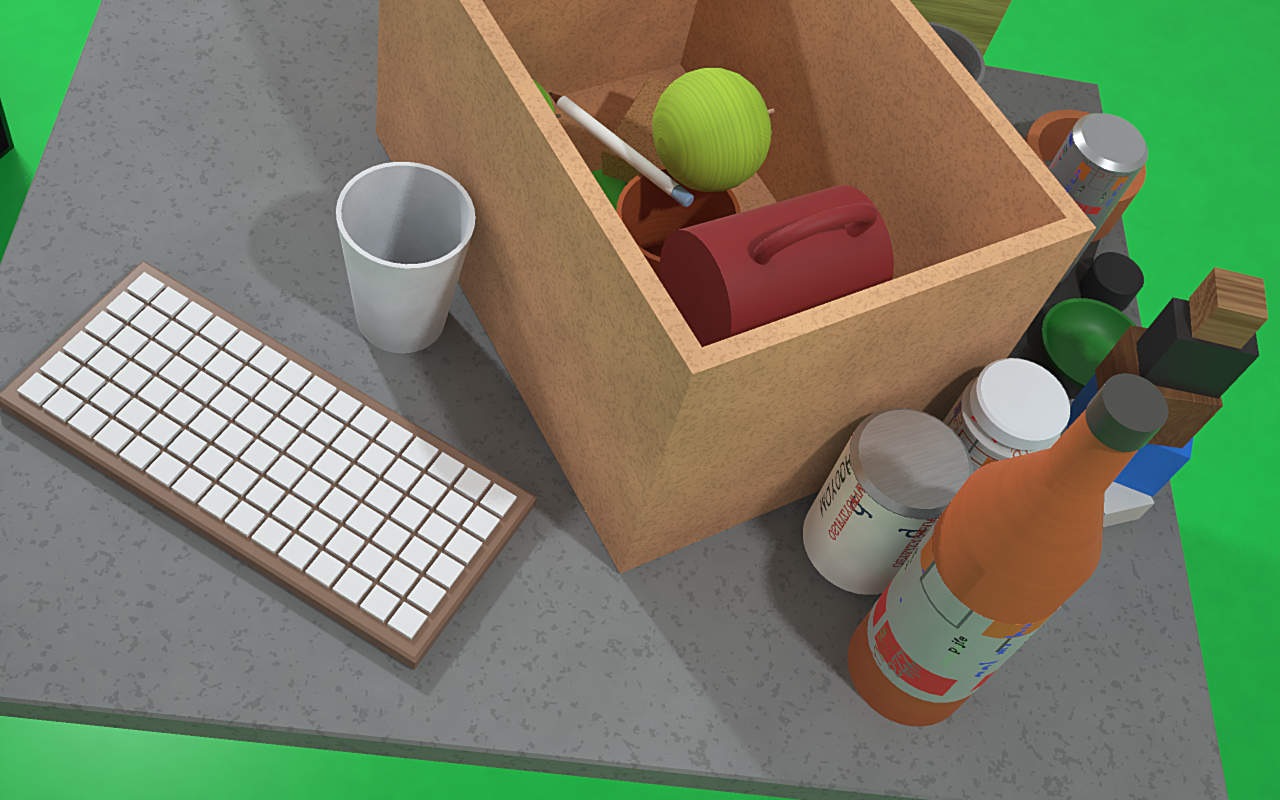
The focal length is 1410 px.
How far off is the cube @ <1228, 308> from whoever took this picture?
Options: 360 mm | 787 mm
787 mm
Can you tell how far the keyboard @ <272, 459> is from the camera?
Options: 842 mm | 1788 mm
842 mm
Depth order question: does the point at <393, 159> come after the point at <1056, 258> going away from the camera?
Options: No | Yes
Yes
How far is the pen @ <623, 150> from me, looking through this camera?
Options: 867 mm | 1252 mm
867 mm
